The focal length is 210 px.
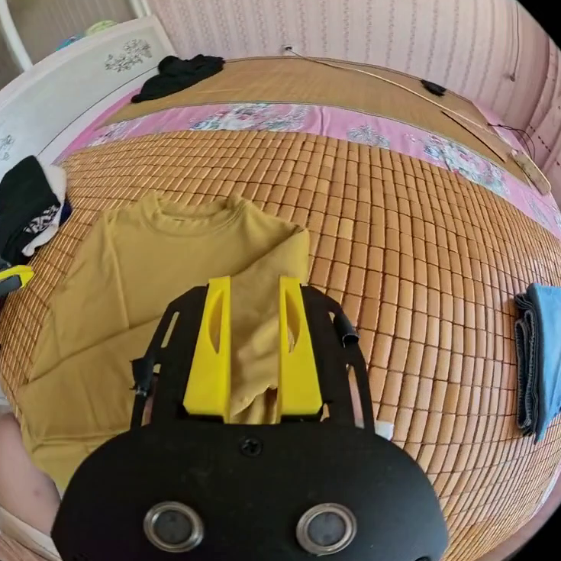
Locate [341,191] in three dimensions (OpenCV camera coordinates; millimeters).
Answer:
(111, -155, 356)

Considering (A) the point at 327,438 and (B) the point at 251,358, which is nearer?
(A) the point at 327,438

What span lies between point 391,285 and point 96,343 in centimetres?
44.9

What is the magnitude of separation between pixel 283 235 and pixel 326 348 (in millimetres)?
246

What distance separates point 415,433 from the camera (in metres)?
0.20

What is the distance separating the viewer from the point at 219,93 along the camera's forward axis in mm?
635

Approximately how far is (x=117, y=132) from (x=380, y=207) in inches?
39.32

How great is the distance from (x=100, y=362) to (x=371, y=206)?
0.50m

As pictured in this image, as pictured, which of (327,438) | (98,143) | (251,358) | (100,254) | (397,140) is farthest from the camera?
(98,143)

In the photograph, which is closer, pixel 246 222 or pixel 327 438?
pixel 327 438

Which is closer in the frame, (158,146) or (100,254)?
(100,254)

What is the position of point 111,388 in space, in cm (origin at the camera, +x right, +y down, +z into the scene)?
(-23.0, 15.4, 21.4)

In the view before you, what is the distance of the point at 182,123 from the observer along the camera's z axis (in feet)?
1.74

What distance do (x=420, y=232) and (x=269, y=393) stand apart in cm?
33.7

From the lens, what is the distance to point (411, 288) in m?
0.28

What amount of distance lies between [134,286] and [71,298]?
16.2 centimetres

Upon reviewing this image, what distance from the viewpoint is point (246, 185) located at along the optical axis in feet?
1.22

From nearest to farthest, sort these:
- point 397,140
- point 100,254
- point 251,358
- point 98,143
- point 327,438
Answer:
point 327,438, point 251,358, point 100,254, point 397,140, point 98,143

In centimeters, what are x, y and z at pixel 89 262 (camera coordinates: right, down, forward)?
(-35.7, -3.4, 30.0)

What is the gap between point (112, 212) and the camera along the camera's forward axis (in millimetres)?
351

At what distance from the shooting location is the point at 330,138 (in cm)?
43.5

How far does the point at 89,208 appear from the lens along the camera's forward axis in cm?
38.2

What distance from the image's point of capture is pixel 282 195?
356mm
